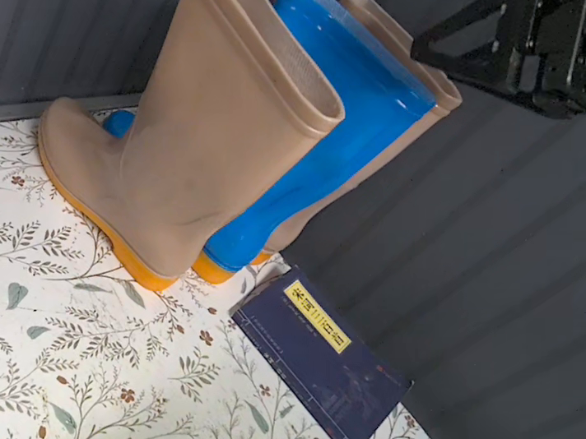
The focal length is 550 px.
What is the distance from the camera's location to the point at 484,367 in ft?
2.455

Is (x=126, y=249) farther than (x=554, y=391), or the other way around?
(x=554, y=391)

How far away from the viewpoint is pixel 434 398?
2.552ft

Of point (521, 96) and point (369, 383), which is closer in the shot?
point (521, 96)

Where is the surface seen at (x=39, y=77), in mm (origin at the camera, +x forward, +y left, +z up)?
(649, 311, 171)

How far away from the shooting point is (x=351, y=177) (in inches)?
23.33

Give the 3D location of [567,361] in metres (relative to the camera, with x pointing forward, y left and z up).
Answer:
(0.709, -0.270, -0.146)

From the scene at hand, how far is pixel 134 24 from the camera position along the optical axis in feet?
2.373

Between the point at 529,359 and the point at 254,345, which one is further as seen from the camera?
the point at 529,359

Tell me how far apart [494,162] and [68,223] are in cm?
45.9

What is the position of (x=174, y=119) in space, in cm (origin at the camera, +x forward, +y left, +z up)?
(49.5, 10.5, 8.4)

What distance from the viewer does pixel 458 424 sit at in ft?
2.530

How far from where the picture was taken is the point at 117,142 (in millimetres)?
560

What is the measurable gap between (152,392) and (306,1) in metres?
0.351

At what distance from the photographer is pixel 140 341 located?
51.9 cm

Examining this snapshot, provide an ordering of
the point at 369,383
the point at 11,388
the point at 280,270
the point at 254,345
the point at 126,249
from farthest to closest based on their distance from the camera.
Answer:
the point at 280,270 → the point at 369,383 → the point at 254,345 → the point at 126,249 → the point at 11,388

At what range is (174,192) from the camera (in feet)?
1.688

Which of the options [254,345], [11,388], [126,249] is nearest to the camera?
[11,388]

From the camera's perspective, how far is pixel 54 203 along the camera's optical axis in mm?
556

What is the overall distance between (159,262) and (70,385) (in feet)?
0.510

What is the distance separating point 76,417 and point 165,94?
0.276 m

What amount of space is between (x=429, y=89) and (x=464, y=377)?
0.363m

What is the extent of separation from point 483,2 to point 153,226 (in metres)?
0.299
